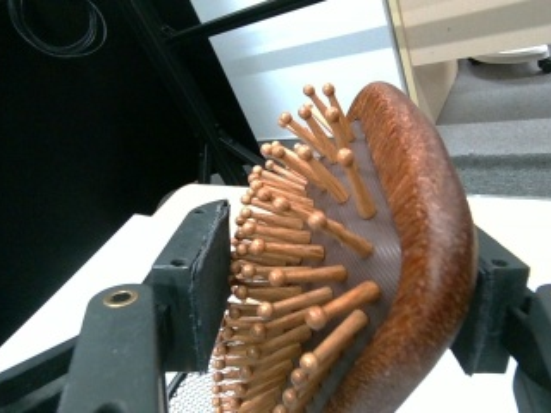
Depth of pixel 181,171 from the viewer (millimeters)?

roughly 1608 mm

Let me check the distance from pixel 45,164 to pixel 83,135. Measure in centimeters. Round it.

roughly 16 cm

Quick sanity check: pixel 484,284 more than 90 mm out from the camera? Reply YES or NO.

NO

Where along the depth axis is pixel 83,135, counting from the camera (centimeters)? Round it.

roughly 131 cm

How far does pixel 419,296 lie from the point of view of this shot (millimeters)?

roughly 63 mm

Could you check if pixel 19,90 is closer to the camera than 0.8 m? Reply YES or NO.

NO

